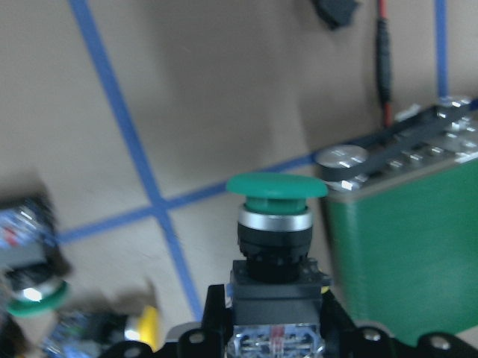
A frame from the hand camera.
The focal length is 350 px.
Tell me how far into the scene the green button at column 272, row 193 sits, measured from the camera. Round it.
13 centimetres
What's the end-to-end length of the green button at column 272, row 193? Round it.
3 centimetres
